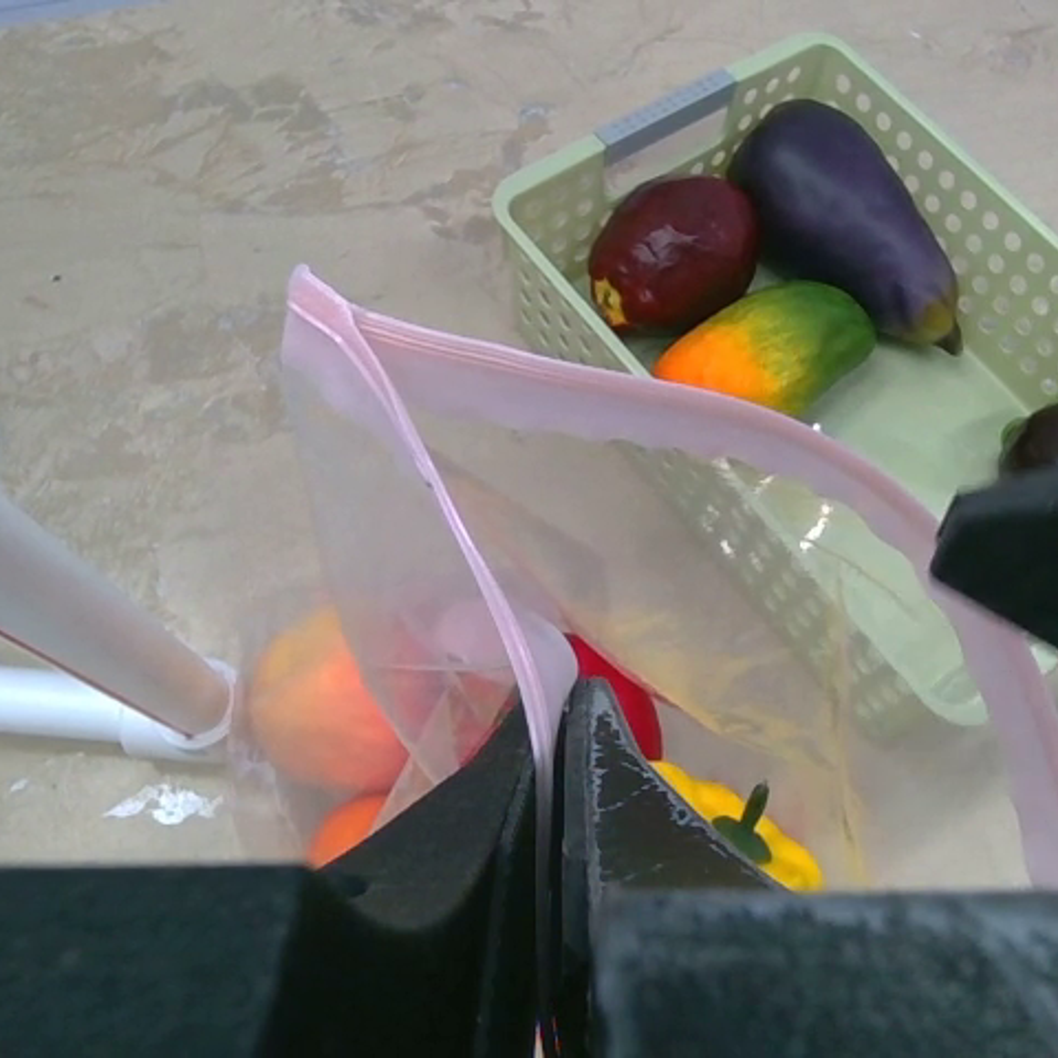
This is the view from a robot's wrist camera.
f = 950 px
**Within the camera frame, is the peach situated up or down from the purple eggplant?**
down

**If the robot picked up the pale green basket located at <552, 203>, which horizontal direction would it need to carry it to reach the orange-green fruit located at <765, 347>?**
right

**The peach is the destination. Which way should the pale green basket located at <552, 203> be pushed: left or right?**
left

